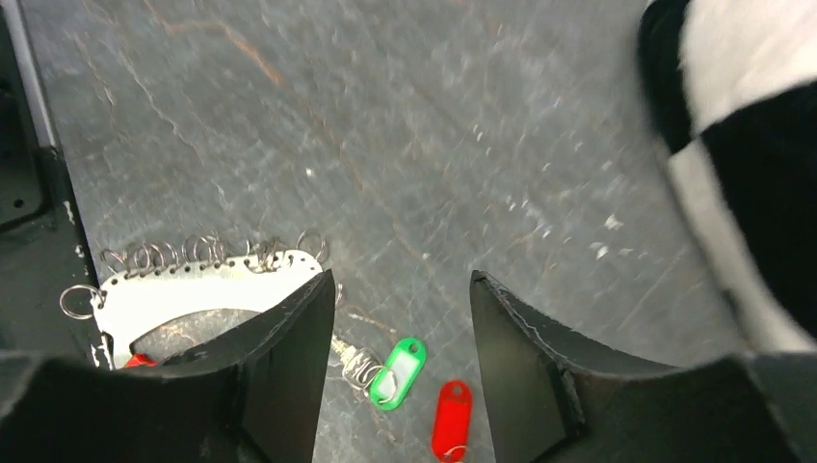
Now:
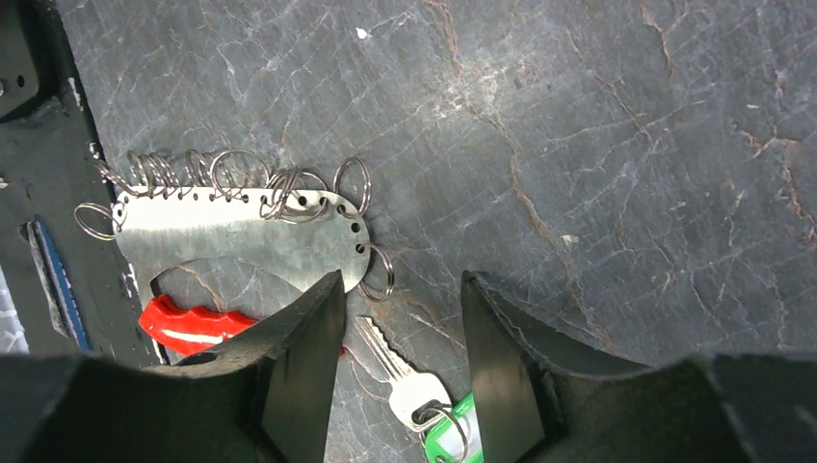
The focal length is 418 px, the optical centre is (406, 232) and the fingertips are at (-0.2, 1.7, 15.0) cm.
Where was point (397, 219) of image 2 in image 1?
[337, 261]
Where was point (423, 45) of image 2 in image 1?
[342, 177]
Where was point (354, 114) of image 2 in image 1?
[306, 210]
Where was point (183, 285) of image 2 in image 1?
[162, 341]
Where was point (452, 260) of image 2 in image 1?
[370, 278]
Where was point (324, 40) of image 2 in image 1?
[286, 175]
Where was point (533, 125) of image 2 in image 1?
[400, 207]
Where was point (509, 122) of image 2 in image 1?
[389, 207]
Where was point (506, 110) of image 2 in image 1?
[387, 202]
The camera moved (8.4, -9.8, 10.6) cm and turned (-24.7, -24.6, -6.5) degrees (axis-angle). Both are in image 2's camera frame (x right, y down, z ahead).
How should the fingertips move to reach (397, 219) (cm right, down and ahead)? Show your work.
Match in image 1: (337, 261)
Lens distortion: small
With the camera's turn undone = (337, 261) rotated by (24.7, 24.6, 6.5) degrees = (532, 72)
Disparity in y = 72 - 219 = -147 px
Pixels from centre = 72 - 232 = -160 px
Depth = (focal length × move down - pixels from centre × move ahead) / disparity = (418 × (-9.8) - (-160) × 10.6) / (-147) = (-4096.4 - (-1696)) / (-147) = -2400.4 / (-147) = 16.3 cm
Right of the camera = (x - centre x) × depth / focal length = (397 - 406) × 16.3 / 418 = -0.4 cm
Down from the camera = (y - centre y) × depth / focal length = (219 - 232) × 16.3 / 418 = -0.5 cm
From the fingertips = (right, down, depth) - fingertips = (-0.4, -0.5, 16.3) - (-0.2, 1.7, 15.0) = (-0.2, -2.2, 1.3) cm
Between the fingers? no
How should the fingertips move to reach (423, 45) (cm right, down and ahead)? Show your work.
Match in image 1: (342, 177)
Lens distortion: small
With the camera's turn undone = (342, 177) rotated by (24.7, 24.6, 6.5) degrees = (553, -37)
Disparity in x = 553 - 423 = 130 px
Pixels from centre = 553 - 406 = 147 px
Depth = (focal length × move right - pixels from centre × move ahead) / disparity = (418 × 8.4 - 147 × 10.6) / 130 = (3511.2 - 1558.2) / 130 = 1953 / 130 = 15.0 cm
Right of the camera = (x - centre x) × depth / focal length = (423 - 406) × 15.0 / 418 = 0.6 cm
Down from the camera = (y - centre y) × depth / focal length = (45 - 232) × 15.0 / 418 = -6.7 cm
From the fingertips = (right, down, depth) - fingertips = (0.6, -6.7, 15.0) - (-0.2, 1.7, 15.0) = (0.8, -8.4, 0.0) cm
Between the fingers? no
